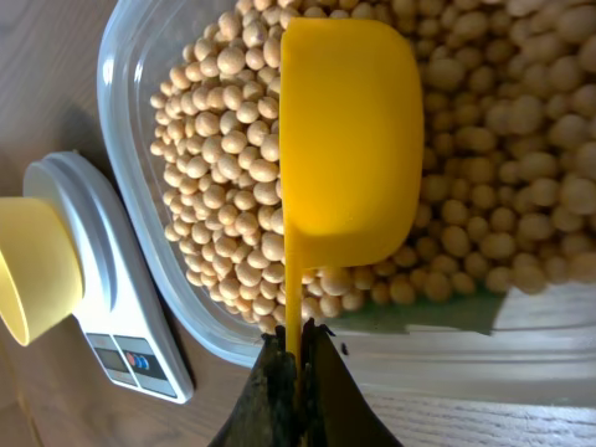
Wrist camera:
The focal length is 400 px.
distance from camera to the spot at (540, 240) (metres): 0.088
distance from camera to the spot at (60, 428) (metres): 0.731
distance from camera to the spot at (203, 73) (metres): 0.127
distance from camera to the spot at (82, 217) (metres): 0.283
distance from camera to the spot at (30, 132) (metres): 0.404
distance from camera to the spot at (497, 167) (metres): 0.096
